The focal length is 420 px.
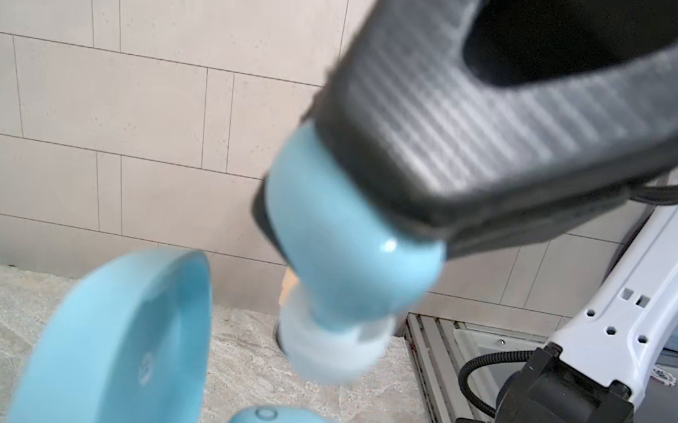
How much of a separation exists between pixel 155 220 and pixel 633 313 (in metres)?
0.590

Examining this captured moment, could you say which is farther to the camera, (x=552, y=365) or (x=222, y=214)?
(x=222, y=214)

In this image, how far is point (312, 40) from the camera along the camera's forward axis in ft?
1.859

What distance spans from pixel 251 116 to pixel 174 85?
11.4cm

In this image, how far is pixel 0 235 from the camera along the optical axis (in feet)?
2.050

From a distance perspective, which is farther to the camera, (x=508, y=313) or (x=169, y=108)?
(x=508, y=313)

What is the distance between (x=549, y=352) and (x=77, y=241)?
662 millimetres

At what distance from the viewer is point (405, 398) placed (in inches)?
19.67

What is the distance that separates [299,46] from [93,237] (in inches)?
16.71

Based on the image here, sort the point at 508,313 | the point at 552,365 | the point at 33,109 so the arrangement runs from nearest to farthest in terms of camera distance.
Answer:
the point at 552,365 < the point at 33,109 < the point at 508,313

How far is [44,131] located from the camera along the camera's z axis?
582 millimetres

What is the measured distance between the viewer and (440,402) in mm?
501

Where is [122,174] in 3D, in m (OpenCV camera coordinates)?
(-0.332, -0.051, 0.607)

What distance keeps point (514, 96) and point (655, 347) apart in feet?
1.179

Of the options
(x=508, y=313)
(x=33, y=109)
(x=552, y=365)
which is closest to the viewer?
(x=552, y=365)

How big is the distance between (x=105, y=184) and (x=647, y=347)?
66.1 centimetres

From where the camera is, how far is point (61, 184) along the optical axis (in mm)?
606

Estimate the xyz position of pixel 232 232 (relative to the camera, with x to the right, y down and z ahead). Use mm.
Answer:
(-171, 33, 640)

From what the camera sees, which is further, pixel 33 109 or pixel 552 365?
pixel 33 109

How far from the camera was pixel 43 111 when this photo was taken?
574 millimetres

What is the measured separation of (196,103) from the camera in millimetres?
582

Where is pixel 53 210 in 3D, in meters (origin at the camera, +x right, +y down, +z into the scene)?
(-0.457, -0.001, 0.618)

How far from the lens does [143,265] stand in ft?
0.215
